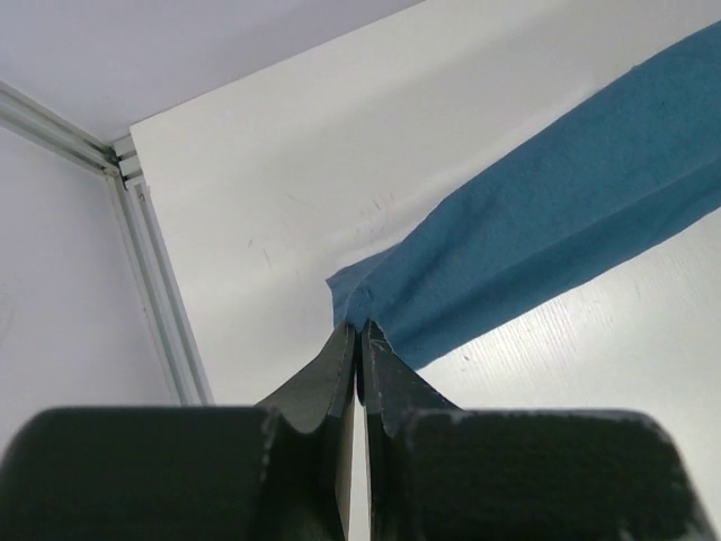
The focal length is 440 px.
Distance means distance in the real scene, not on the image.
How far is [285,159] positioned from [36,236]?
0.275m

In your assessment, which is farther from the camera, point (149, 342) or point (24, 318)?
point (149, 342)

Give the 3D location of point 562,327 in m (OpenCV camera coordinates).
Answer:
(0.221, 0.055, 0.489)

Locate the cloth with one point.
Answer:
[541,242]

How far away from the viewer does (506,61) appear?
53.3 centimetres

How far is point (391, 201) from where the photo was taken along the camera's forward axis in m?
0.527

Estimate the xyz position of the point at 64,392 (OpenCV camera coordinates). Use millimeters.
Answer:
(-272, 105, 398)

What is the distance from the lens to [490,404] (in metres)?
0.487

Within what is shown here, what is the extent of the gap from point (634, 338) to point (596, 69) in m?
0.318

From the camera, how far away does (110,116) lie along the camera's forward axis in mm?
548

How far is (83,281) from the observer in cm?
47.4

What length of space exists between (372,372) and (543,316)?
44.3 centimetres

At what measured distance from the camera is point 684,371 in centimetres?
47.0

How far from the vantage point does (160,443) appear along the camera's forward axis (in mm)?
32

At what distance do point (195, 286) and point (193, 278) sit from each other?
10 mm

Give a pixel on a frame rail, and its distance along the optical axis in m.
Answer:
(158, 293), 0.565 m

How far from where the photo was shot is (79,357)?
0.431 metres

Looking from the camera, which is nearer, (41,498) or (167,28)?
(41,498)
